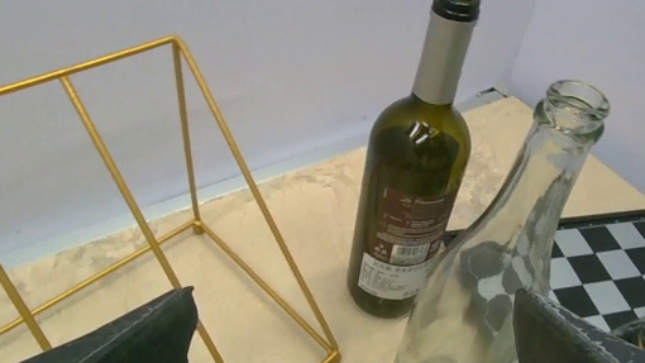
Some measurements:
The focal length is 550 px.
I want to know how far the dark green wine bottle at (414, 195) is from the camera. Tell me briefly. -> It's roughly 38.5 cm from the lens.
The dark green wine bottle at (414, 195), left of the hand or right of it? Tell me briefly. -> Hmm, right.
